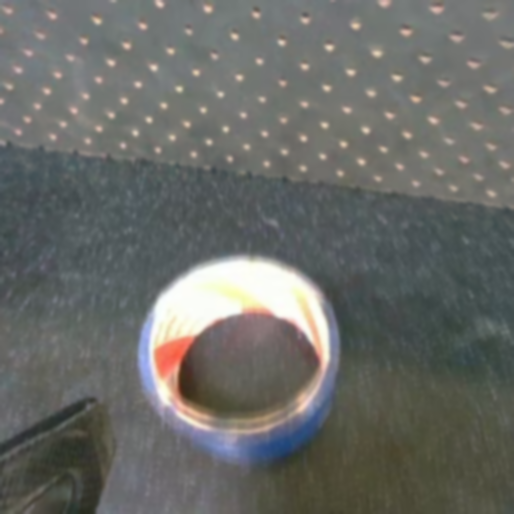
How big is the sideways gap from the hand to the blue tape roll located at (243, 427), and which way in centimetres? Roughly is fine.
4 left
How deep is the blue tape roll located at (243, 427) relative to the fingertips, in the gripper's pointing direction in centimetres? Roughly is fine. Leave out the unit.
7
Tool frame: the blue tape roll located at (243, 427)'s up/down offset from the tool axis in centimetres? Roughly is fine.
8 down
